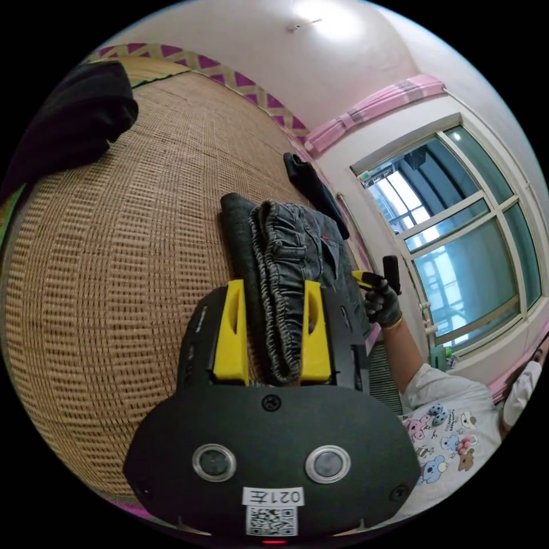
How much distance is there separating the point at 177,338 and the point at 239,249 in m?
0.085

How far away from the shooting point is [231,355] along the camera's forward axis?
67 mm

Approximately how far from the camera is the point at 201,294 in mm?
108

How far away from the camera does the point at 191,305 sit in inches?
3.85

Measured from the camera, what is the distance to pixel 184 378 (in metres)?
0.055

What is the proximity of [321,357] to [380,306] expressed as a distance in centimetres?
33.6

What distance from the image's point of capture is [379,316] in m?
0.328

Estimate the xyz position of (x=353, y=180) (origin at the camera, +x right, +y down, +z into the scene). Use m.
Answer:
(0.690, -0.902, 1.238)

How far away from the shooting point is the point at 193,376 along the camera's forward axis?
0.186 ft

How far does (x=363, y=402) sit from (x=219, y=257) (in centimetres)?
13.4

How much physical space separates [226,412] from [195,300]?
7.9cm

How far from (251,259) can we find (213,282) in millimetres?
39

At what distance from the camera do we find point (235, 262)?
13.5 cm

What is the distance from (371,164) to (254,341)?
5.927ft

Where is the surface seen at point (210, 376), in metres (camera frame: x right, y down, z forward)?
(-0.029, 0.042, 0.059)

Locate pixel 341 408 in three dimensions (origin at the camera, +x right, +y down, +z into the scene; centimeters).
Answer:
(2.2, 4.5, 4.3)

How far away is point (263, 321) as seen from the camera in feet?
0.413

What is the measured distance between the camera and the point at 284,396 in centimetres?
4.7
